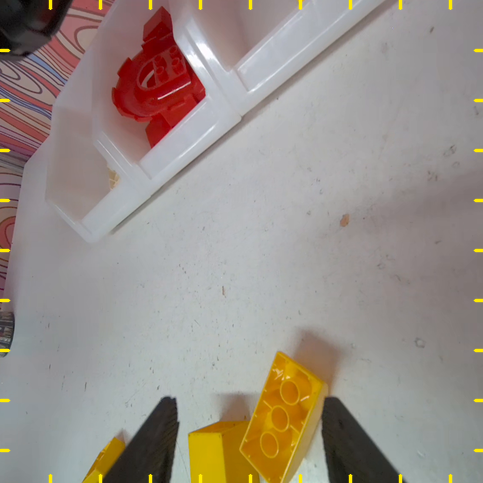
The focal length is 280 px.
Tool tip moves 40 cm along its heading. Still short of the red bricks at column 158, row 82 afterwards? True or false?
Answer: False
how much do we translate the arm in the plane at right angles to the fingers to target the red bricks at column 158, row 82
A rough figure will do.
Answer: 8 cm to the left, 10 cm up
